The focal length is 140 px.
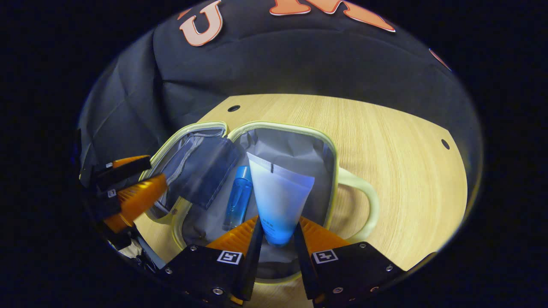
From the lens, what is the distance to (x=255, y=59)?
347 mm

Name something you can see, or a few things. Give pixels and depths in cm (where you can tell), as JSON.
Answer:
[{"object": "small suitcase", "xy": [325, 141], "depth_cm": 21.6}, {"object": "wooden table", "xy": [398, 145]}, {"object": "white-to-blue tube", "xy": [278, 201], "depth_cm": 9.1}, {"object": "tabletop", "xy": [233, 108], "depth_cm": 47.5}, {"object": "blue bottle", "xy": [238, 197], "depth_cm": 21.4}]

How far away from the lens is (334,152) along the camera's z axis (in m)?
0.195

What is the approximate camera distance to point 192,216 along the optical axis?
0.650 ft

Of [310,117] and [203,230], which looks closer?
[203,230]

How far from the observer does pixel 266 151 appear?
294 millimetres

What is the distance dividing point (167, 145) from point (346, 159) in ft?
1.463

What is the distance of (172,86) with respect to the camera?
1.598 ft

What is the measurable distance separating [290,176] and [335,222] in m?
0.165

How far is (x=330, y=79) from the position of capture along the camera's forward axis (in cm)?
35.0

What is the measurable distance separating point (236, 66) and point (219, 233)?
574mm

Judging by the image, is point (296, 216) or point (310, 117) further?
point (310, 117)

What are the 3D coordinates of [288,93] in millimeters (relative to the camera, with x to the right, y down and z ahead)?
(48, -280, 468)

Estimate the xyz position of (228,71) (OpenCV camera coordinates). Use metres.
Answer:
(-0.186, -0.388, 0.418)

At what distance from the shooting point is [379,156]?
24.3cm

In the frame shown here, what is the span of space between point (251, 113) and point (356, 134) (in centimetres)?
32.8

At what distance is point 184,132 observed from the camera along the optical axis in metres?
0.322

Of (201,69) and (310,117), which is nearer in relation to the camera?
(310,117)
